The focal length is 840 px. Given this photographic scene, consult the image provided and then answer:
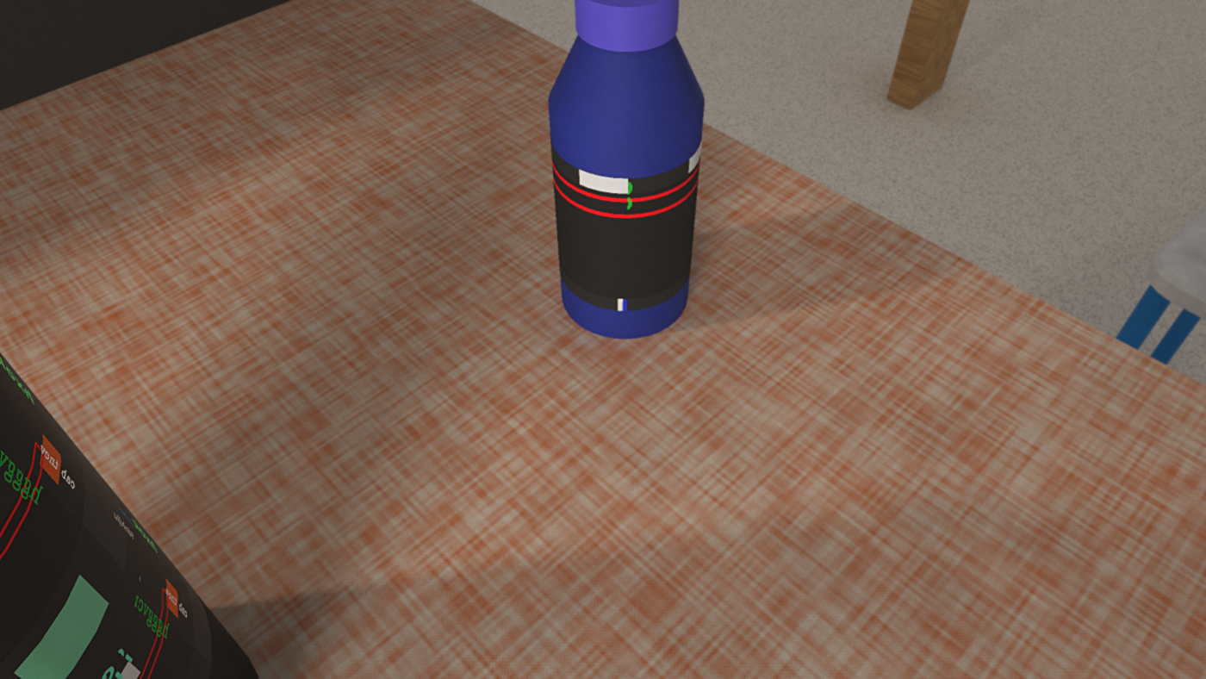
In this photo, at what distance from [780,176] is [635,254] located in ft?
0.413

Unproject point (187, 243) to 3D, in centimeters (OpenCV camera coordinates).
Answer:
(-17.3, -4.0, 35.0)

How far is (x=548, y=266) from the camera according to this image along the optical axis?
33.8 cm

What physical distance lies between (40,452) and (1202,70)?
259.8 centimetres

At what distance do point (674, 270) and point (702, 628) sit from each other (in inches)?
4.74

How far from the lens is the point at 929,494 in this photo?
0.869 ft

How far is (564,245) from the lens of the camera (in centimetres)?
29.3

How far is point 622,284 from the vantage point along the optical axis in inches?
11.43

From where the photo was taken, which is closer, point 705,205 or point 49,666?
point 49,666

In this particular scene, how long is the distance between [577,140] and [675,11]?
46 millimetres

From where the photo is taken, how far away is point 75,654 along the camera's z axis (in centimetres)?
14.3

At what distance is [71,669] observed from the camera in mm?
143

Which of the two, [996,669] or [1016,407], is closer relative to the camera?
[996,669]

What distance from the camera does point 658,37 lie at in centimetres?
23.6

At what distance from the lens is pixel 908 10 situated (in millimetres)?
2313

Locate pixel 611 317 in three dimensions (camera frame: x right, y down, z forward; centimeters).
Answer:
(0.3, -0.8, 30.3)

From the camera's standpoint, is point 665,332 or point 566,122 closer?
point 566,122

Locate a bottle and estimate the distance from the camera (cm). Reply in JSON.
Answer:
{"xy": [625, 167], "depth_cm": 25.4}
